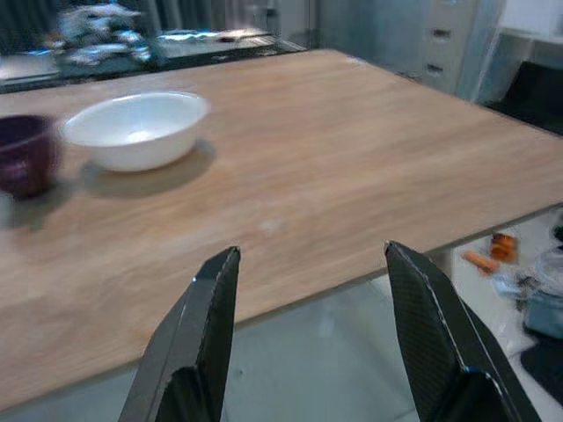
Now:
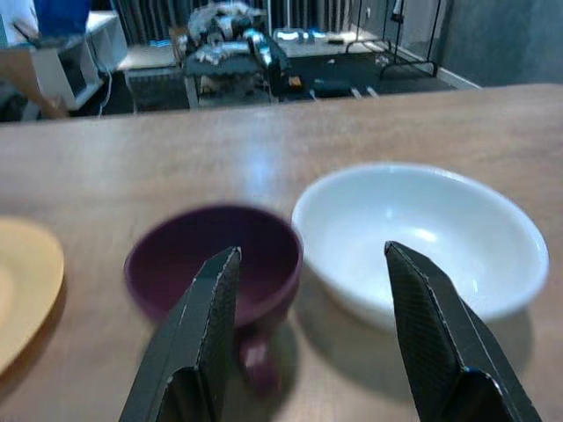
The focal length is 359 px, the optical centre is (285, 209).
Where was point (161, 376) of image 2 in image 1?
on the gripper
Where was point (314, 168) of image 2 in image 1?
hidden
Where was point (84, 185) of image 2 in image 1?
out of view
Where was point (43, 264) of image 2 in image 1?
out of view
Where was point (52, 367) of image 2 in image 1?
out of view
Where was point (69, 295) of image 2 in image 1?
out of view
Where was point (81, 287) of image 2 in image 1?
out of view
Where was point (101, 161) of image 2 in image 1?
out of view
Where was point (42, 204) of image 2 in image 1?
out of view
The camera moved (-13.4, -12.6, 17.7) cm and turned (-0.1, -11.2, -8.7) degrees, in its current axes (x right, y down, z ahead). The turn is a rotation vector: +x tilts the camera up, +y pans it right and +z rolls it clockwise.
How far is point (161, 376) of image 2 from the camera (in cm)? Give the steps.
In image 1: it moves with the camera, so can't triangulate
Estimated depth ≈ 6.4 cm
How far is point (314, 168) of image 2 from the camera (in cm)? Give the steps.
In image 1: hidden, so can't triangulate
Estimated depth ≈ 39.1 cm
